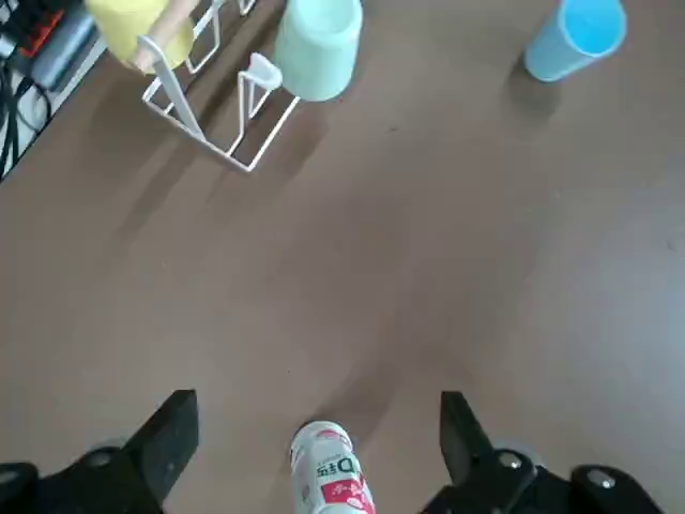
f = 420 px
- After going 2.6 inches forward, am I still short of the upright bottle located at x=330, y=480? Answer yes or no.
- Yes
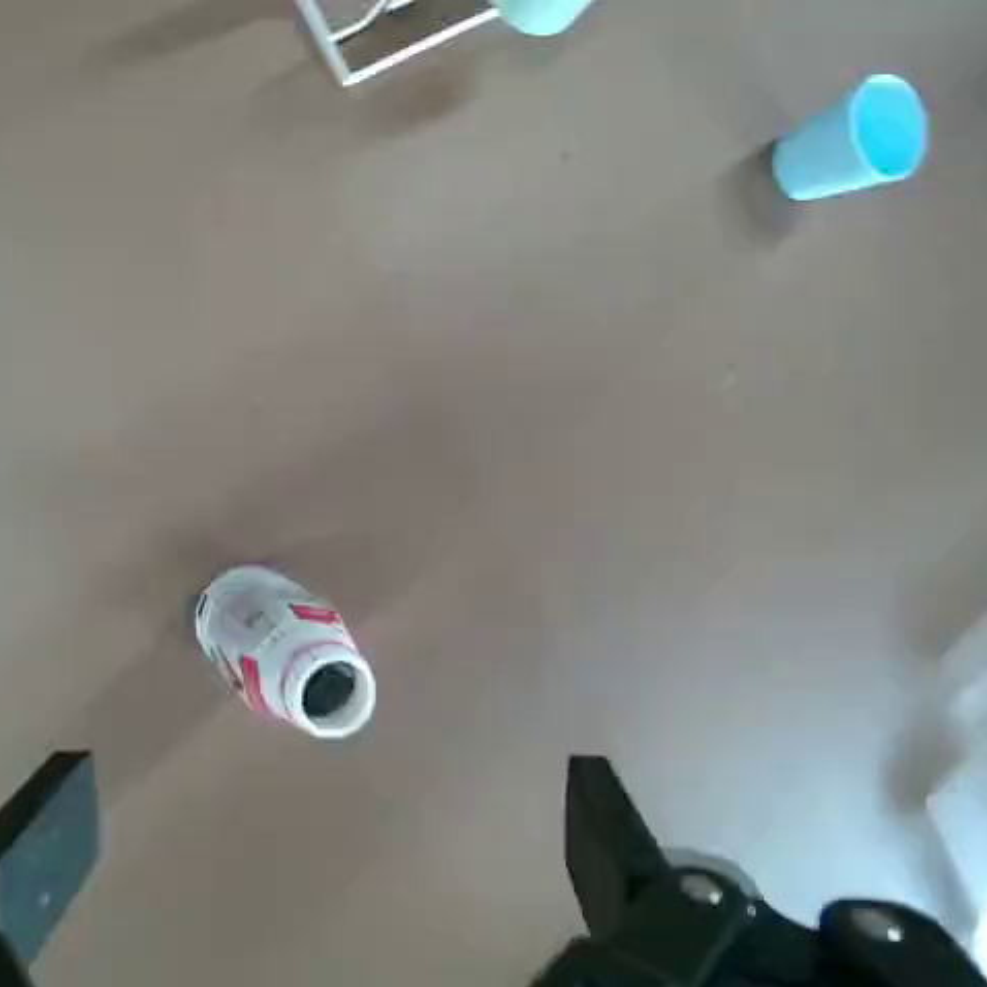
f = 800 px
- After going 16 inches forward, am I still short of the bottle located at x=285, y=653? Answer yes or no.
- No
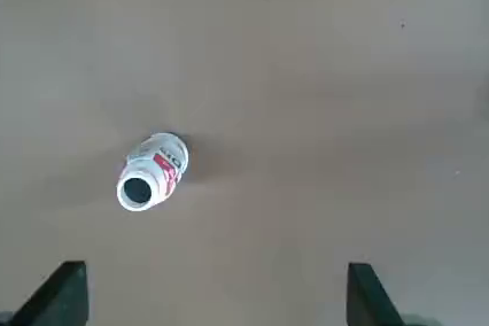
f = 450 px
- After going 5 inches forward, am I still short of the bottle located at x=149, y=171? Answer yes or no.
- Yes
